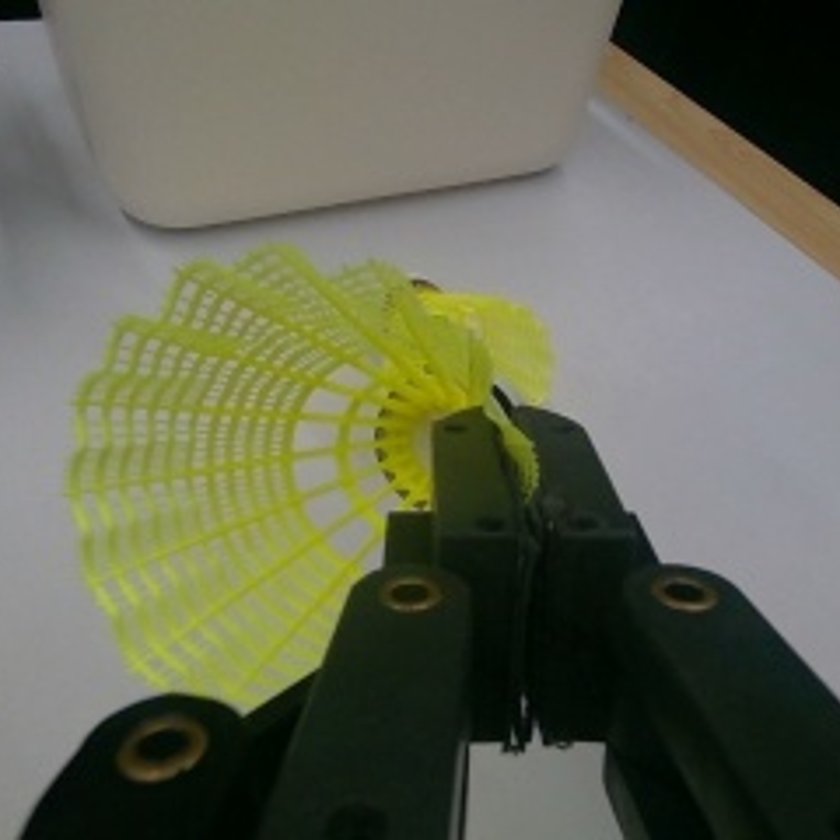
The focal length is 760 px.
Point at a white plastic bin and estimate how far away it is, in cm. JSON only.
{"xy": [274, 106], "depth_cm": 30.7}
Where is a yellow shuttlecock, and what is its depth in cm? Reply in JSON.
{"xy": [264, 397], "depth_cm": 17.4}
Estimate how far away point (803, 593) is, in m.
0.259
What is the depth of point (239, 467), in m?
0.174
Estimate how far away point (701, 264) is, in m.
0.379
